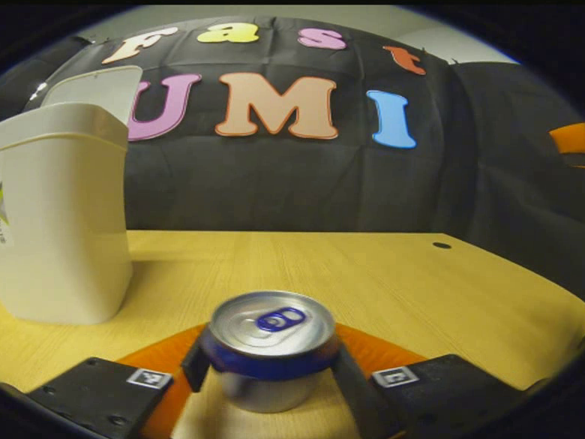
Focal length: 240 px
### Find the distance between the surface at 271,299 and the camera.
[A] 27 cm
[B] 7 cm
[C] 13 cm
[C]

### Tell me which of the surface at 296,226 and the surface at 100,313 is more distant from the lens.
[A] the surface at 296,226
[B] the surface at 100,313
[A]

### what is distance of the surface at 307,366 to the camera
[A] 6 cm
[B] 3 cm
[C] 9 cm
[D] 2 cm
[C]

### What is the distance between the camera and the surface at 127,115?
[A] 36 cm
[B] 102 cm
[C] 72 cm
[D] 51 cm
[D]

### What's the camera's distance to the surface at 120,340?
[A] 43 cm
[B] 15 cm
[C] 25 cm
[B]

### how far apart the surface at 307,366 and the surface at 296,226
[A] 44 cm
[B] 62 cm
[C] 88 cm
[B]

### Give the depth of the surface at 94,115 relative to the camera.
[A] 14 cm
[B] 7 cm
[A]

